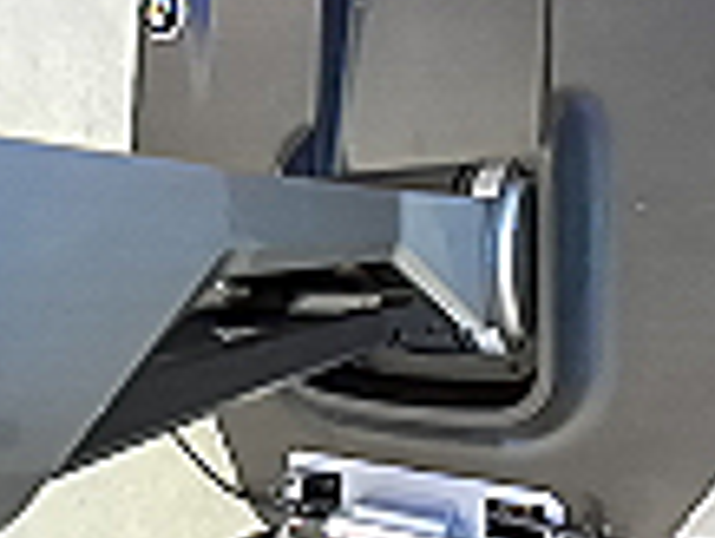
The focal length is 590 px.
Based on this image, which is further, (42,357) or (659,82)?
(659,82)

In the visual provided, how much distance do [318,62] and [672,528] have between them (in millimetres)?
433

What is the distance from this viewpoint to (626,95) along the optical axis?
0.372 m

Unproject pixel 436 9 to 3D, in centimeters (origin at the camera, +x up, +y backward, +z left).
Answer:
(21.7, -49.7, -6.6)

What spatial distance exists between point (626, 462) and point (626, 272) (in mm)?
118

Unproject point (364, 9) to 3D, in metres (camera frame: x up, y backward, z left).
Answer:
(0.230, -0.532, -0.007)

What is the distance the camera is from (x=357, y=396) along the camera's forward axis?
441 mm

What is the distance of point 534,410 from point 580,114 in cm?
19.3

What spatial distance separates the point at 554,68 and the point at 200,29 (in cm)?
34.4

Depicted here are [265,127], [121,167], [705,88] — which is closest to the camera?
[121,167]

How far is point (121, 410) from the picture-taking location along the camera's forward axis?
147 millimetres

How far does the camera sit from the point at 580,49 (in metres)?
0.387

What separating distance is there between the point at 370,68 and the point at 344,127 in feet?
0.183

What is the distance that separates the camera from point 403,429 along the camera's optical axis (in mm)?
439

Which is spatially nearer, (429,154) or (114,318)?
(114,318)

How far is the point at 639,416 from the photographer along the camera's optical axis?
1.161ft

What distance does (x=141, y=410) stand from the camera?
153 millimetres

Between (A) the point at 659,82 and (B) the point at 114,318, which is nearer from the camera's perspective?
(B) the point at 114,318

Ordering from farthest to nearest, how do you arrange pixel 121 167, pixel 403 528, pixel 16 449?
1. pixel 403 528
2. pixel 121 167
3. pixel 16 449

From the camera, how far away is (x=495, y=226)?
332 millimetres

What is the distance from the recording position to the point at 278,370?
0.205 m

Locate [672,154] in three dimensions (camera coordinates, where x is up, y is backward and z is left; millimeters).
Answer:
(71, -357, -195)

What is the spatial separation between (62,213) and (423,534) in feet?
1.161
